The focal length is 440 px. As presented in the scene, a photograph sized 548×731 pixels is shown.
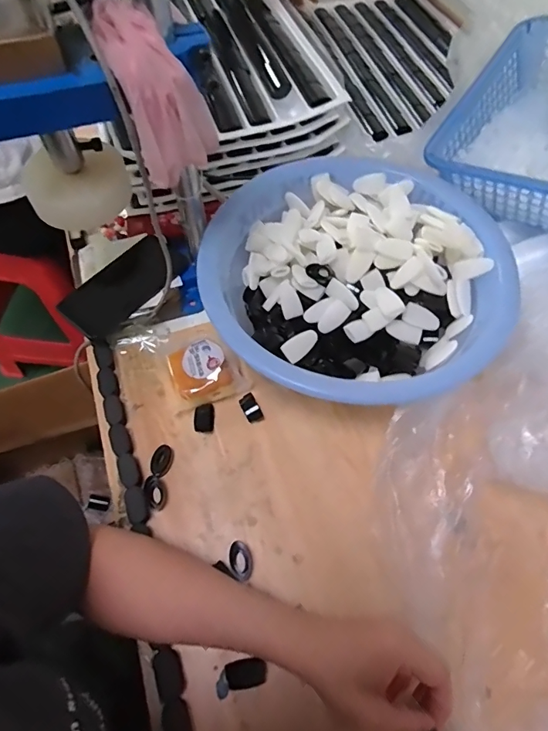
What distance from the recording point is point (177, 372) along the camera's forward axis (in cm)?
51.4

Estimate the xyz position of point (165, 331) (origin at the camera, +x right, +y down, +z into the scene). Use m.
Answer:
(-0.141, -0.045, 0.577)

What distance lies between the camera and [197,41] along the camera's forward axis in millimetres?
372

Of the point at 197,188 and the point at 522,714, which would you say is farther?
the point at 197,188

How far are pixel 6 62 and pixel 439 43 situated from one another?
2.851 feet

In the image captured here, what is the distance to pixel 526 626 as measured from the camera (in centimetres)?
40.4

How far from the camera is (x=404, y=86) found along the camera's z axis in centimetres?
80.8

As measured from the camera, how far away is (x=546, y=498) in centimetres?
45.5

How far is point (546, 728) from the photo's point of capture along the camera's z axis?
358 millimetres

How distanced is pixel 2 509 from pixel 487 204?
62.7cm

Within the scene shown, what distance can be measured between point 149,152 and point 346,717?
46.3 cm

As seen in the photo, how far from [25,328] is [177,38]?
1.245 metres

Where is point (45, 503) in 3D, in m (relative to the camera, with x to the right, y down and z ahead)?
(-0.178, 0.108, 0.347)

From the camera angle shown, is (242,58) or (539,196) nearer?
(539,196)

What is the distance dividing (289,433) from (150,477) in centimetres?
15.8

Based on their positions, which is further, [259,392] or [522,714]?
[259,392]

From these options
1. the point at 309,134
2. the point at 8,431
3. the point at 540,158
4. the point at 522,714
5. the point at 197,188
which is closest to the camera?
the point at 522,714

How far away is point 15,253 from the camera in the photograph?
0.927 metres

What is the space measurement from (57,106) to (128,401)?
30.6 cm

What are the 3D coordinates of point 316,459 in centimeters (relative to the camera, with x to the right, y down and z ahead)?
(4.7, 10.3, 48.6)

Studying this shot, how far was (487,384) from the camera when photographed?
44.7 centimetres

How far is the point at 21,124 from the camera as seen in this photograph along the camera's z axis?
13.80 inches

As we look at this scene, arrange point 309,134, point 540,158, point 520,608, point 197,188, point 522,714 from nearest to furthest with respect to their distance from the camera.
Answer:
point 522,714
point 520,608
point 197,188
point 540,158
point 309,134
